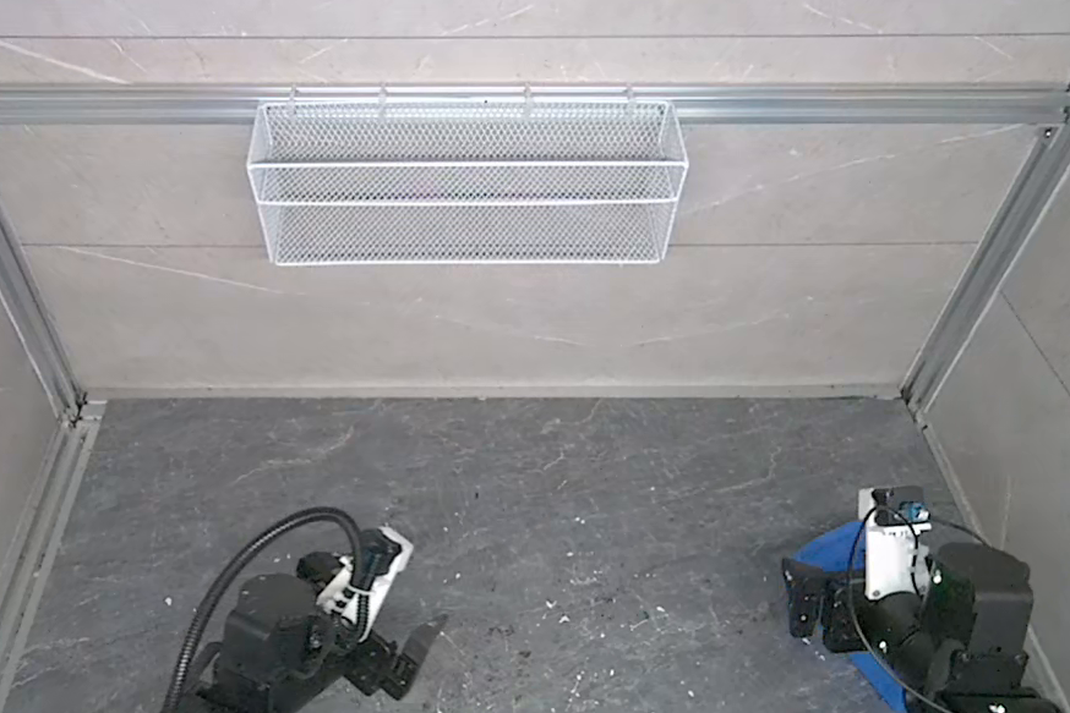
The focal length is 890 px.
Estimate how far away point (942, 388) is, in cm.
124.4
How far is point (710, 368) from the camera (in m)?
1.242
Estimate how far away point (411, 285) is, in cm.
114.7
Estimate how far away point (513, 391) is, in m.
1.254
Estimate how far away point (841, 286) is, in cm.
113.9
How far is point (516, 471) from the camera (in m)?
1.148
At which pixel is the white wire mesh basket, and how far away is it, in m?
(322, 197), 0.959 m
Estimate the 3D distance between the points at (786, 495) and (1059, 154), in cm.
47.2
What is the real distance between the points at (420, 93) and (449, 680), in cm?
61.9
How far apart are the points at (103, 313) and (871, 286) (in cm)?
99.0
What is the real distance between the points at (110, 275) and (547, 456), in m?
0.600
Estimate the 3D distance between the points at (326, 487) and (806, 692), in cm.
61.0
